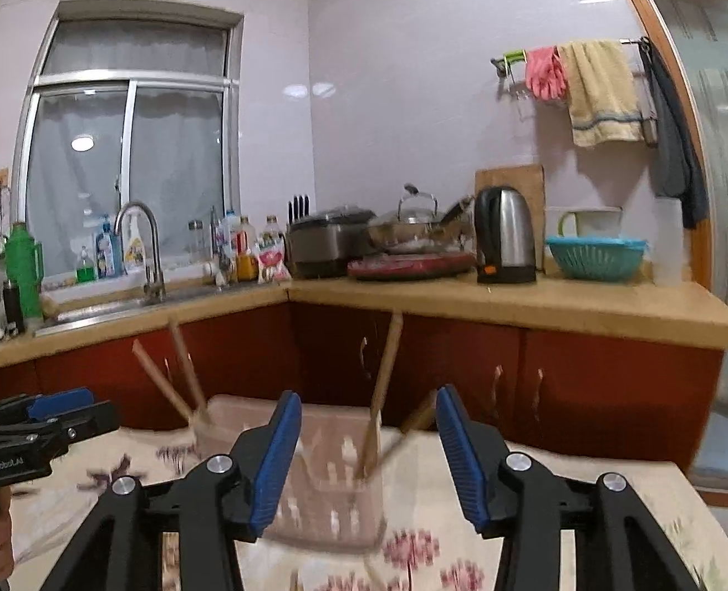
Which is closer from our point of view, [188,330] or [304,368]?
[188,330]

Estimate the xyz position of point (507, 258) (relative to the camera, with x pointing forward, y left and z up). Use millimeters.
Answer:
(698, -312, 83)

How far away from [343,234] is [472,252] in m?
0.42

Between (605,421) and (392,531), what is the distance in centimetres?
40.9

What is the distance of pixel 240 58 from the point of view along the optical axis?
1.39 meters

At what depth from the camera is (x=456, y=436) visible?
0.09 meters

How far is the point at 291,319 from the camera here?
3.459ft

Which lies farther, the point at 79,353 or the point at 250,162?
the point at 250,162

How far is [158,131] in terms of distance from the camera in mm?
1331

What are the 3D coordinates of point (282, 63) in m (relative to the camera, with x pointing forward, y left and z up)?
(1.557, 0.459, 1.314)

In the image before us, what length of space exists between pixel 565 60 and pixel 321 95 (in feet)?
4.32

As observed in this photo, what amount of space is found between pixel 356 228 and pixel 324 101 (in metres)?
0.99

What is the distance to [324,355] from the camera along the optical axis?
96.9 centimetres

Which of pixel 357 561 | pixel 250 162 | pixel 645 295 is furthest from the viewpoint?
pixel 250 162

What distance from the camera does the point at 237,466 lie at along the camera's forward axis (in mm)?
74

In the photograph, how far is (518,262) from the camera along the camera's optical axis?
0.70 metres

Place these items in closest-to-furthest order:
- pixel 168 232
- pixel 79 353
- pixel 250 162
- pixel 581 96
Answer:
pixel 79 353 → pixel 581 96 → pixel 168 232 → pixel 250 162

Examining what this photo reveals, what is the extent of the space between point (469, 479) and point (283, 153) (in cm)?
179.8

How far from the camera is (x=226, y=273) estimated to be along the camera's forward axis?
1.32m

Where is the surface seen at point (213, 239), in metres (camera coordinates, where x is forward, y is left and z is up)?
(1.339, 0.640, 0.245)

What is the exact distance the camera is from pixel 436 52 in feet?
3.68

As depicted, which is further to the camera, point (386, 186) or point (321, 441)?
point (386, 186)
